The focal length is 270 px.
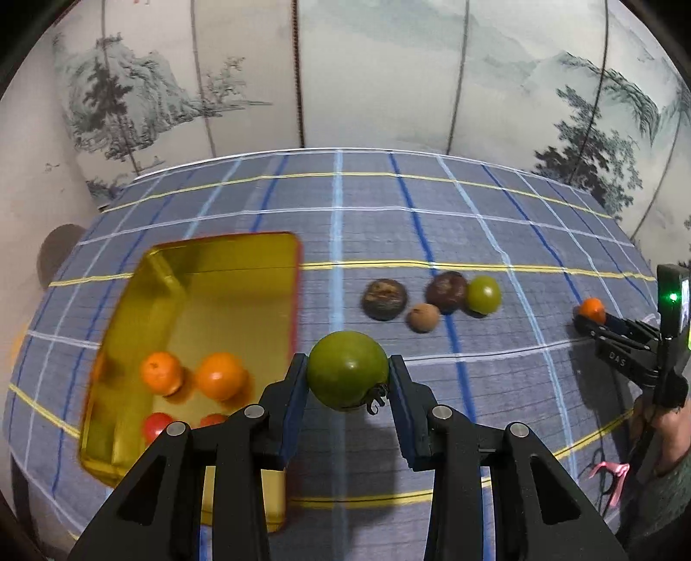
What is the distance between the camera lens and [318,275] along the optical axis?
0.874 ft

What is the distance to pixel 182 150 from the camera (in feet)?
3.004

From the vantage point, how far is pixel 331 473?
15.2 cm

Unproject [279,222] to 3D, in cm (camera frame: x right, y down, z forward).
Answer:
(-8.5, -8.9, 32.5)

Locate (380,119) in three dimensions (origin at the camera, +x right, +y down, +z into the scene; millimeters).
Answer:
(109, -548, 707)

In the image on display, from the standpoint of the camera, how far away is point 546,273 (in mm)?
273

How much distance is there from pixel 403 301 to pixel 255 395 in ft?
0.472

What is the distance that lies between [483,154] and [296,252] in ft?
2.808

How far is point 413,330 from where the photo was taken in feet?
0.741

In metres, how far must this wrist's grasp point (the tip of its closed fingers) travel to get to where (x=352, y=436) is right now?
0.079

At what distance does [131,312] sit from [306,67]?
0.784m

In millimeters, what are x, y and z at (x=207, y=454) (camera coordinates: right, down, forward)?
(-42, 50, 62)

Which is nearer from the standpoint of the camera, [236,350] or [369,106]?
[236,350]

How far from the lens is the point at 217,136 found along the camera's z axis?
0.870m

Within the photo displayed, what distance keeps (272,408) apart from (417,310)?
16.1 centimetres

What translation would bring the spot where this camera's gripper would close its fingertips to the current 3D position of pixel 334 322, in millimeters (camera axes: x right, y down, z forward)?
(-9, -8, 101)

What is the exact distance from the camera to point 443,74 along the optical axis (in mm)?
560

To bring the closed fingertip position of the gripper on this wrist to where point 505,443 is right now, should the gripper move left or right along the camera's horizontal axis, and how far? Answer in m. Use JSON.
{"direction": "right", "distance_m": 0.049}

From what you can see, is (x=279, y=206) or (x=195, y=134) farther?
(x=195, y=134)

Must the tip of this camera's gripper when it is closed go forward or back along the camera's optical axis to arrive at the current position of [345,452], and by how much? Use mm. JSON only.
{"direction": "forward", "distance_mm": 32}

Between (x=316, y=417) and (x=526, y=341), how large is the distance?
0.209 meters

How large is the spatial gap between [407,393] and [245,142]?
1.057m

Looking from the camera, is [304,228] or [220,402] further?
[304,228]

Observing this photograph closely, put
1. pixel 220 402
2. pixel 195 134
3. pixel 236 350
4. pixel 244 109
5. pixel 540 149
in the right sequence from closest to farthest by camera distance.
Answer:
pixel 220 402, pixel 236 350, pixel 540 149, pixel 244 109, pixel 195 134

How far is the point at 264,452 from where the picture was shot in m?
0.063

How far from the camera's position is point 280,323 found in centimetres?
23.0

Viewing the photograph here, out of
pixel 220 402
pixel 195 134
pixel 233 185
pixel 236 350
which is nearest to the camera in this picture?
pixel 220 402
